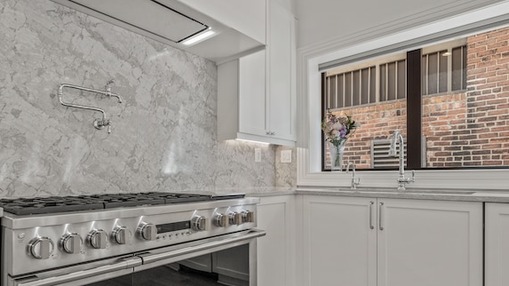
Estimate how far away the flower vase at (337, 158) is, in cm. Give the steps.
Edges: (334, 145), (332, 170)
Actual span: about 22.7 cm
Apparent span = sqrt((334 - 332)^2 + (170 - 145)^2) = 25 px
Focal length: about 340 px
Distance = focal length * actual span / apparent span = 340 * 22.7 / 25 = 308.7 cm
